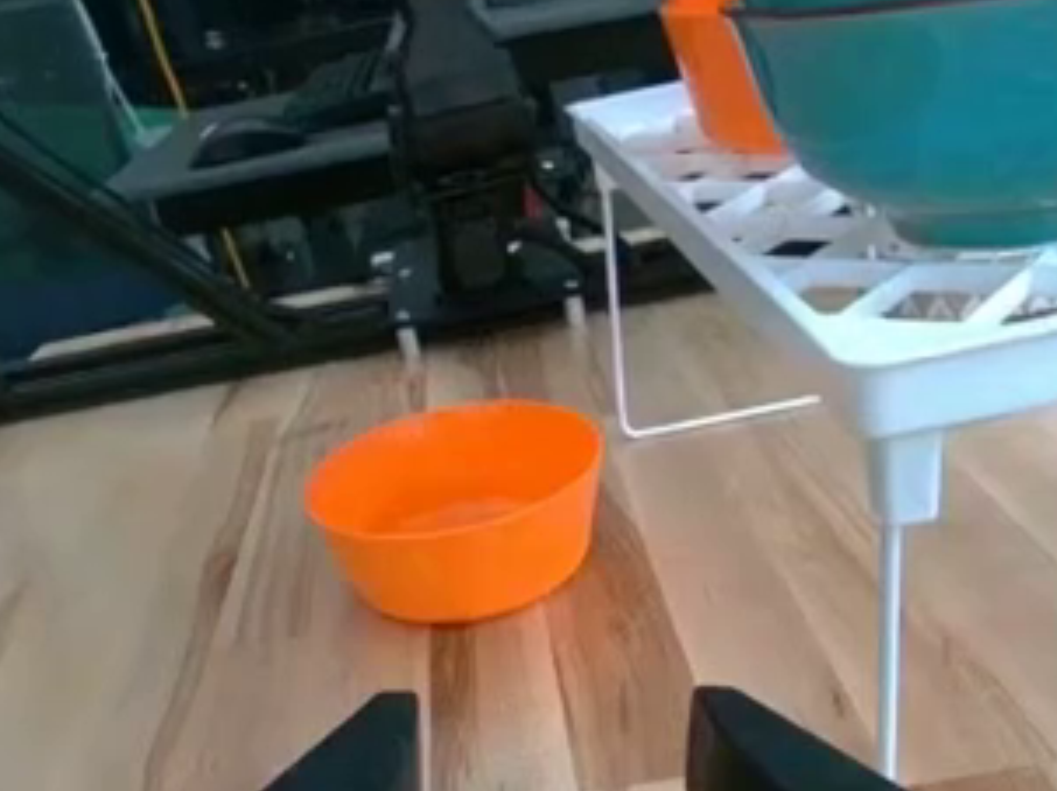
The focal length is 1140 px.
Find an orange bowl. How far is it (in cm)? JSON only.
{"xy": [502, 537], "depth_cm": 40.5}
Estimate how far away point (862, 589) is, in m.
0.403
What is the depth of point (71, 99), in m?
1.679
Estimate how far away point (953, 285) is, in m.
0.228
